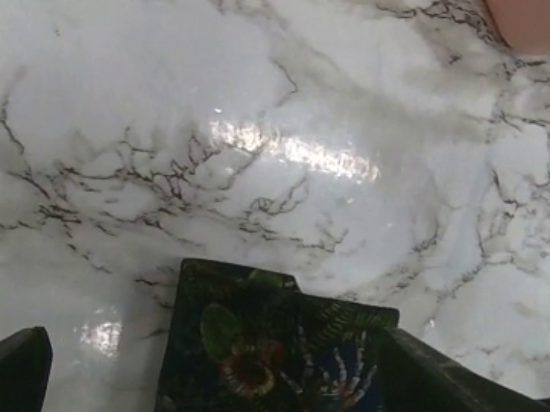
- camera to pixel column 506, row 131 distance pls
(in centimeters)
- 30.2 cm
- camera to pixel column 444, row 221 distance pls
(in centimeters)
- 28.9 cm
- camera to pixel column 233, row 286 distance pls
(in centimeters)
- 18.7 cm
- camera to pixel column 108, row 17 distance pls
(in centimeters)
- 20.6 cm
